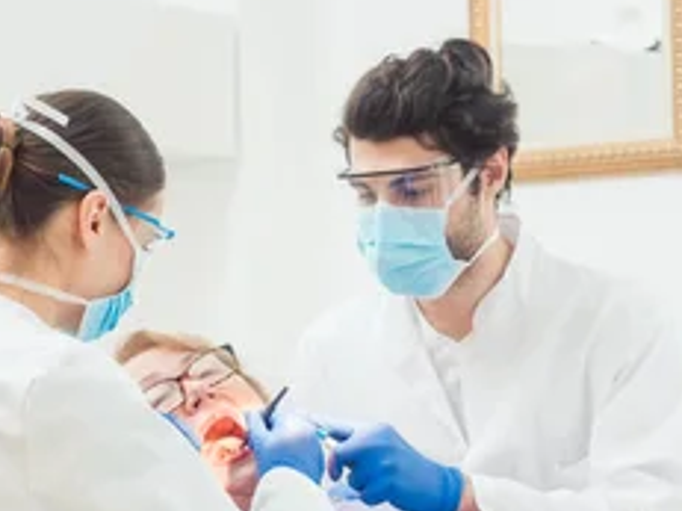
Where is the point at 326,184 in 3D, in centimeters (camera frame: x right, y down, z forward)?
(-4, -19, 427)

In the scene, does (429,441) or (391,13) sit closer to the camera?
(429,441)

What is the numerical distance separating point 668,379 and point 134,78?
7.05ft

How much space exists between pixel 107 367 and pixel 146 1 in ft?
9.28

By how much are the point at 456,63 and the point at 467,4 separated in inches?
70.4

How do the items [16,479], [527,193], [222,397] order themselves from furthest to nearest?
[527,193] → [222,397] → [16,479]

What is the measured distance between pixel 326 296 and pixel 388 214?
6.88ft

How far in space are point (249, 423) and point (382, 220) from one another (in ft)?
1.48

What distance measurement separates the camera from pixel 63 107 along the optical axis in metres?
1.63

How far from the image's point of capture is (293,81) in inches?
166

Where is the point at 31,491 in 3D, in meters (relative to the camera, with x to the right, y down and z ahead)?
(-0.26, 0.20, 1.35)

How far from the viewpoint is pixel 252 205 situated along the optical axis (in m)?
4.19

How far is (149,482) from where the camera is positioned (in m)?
1.35

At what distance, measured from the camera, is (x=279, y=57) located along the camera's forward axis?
419cm

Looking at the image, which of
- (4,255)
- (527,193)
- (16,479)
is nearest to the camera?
(16,479)

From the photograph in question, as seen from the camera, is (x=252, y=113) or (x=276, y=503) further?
(x=252, y=113)

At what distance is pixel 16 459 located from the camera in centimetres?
135

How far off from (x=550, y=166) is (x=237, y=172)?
0.91m

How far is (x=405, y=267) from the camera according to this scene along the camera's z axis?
2163 mm

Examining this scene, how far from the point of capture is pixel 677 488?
2006 mm

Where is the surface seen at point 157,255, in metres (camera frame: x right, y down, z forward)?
(-0.49, 0.00, 4.27)

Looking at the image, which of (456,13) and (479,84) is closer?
(479,84)

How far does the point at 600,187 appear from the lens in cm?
365
